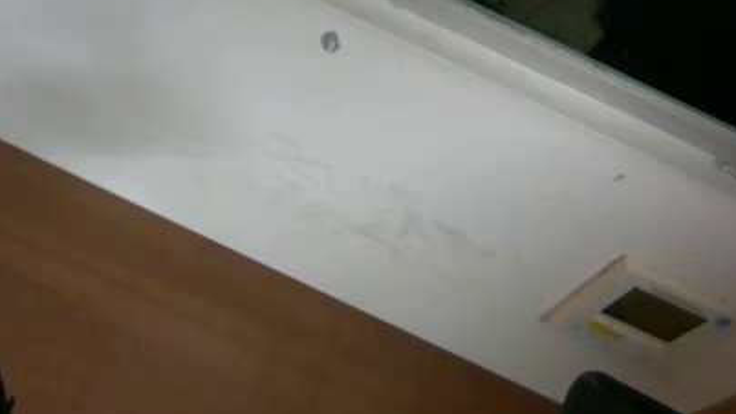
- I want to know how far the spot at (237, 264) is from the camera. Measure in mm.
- Roughly 727mm from the viewpoint.
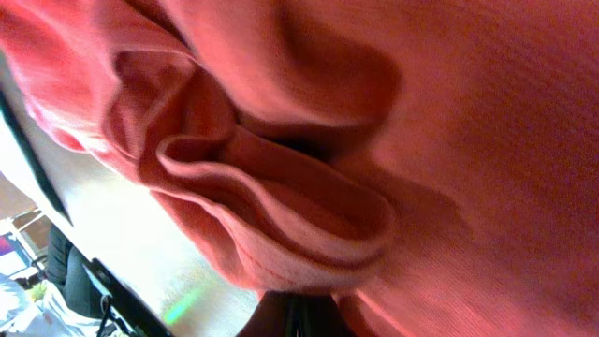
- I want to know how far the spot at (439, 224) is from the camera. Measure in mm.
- Roughly 90mm from the viewpoint.
